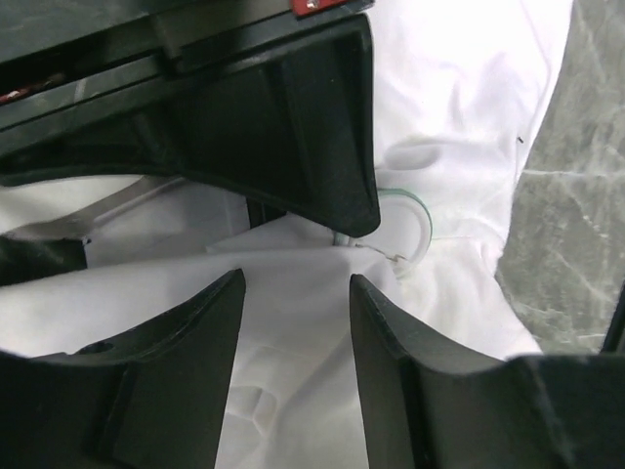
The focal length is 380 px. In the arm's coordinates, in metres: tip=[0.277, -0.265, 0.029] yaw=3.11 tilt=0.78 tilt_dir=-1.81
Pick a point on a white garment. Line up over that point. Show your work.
White garment: at (467, 70)
Going straight down, the gripper lands at: (294, 279)
Offset right in the picture ≈ 0.076 m
Offset up in the picture ≈ 0.088 m
Picture right, in the arm's axes = (cos(yaw), sin(yaw)) = (cos(3.11), sin(3.11)) = (-1.000, 0.032)
Picture up, in the arm's axes = (-sin(yaw), cos(yaw)) = (-0.032, -1.000)
Move = offset right × picture right + offset up × picture up = 0.076 × (-1.000, 0.032) + 0.088 × (-0.032, -1.000) = (-0.079, -0.086) m
New position = tip + move = (0.277, -0.265) + (-0.079, -0.086) = (0.198, -0.351) m
Distance to move = √((-0.079)² + (-0.086)²) = 0.117 m
Already lined up (within 0.02 m)? 0.117 ≥ 0.02, so no
